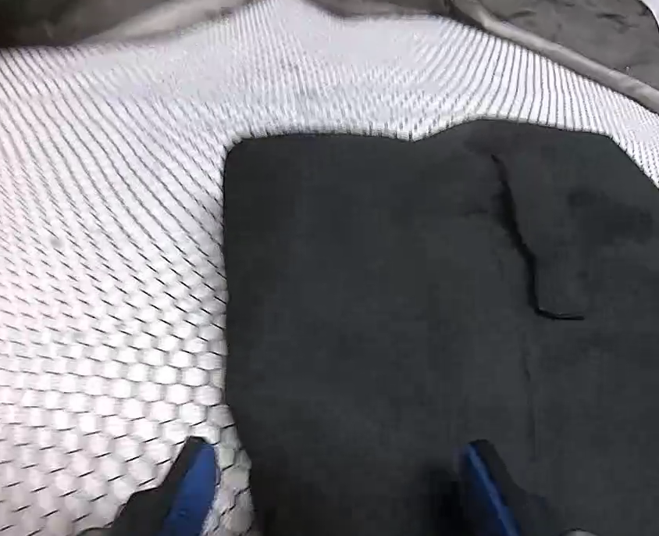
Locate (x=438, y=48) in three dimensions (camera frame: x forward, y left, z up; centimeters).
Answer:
(45.8, -11.1, 23.2)

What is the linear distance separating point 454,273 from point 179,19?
391mm

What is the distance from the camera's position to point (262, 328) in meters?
0.15

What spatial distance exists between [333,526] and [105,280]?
5.60 inches

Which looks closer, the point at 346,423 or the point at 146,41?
the point at 346,423

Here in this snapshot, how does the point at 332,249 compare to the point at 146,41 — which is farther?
the point at 146,41

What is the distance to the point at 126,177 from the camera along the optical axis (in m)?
0.25

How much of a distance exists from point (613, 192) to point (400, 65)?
24.4 cm

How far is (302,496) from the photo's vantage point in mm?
119

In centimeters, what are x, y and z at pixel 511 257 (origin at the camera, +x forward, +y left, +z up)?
(19.5, -7.7, 0.6)

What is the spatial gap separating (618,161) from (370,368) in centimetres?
23.0

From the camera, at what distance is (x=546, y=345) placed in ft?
0.57

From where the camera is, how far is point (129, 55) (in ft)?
1.23

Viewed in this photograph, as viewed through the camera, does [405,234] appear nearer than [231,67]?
Yes

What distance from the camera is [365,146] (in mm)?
216

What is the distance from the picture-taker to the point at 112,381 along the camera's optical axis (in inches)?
6.26

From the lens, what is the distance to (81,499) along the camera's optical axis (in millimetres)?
126

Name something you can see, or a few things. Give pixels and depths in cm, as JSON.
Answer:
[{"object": "white honeycomb mattress", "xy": [1, 237], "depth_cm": 20.5}]
